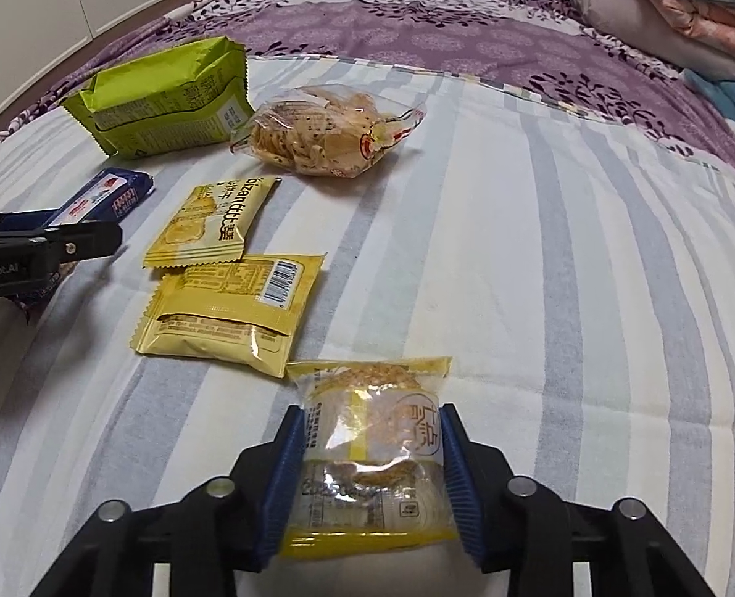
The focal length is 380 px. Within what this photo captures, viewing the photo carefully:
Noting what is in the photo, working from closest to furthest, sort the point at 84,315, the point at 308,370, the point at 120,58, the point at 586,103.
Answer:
the point at 308,370 → the point at 84,315 → the point at 586,103 → the point at 120,58

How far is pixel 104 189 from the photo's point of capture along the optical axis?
0.190 m

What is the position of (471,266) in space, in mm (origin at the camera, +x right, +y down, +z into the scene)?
(47, -15, 169)

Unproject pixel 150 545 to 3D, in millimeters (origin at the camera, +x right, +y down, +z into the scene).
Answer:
(-46, 51, 57)

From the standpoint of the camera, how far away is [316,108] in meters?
0.186

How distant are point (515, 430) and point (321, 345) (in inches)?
3.13

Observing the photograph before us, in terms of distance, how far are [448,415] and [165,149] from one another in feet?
0.883

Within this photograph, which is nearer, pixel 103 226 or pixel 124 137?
pixel 103 226

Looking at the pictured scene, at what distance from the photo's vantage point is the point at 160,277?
6.59 inches

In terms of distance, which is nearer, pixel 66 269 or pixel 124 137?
pixel 66 269

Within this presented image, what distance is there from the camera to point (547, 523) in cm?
5.9

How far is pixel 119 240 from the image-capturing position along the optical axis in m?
0.171

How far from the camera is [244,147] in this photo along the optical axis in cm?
20.5

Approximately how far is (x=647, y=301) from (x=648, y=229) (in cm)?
7.1

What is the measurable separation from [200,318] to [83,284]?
3.84 inches

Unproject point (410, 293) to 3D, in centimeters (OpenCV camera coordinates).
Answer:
(1.8, -0.2, 15.9)

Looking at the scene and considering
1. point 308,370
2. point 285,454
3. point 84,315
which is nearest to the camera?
point 285,454

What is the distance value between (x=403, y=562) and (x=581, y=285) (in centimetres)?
14.3

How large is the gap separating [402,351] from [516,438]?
54mm

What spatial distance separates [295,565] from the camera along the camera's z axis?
3.79 inches

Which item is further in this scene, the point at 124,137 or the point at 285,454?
the point at 124,137

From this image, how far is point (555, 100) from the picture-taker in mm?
460

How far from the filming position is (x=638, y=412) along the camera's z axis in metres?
0.121
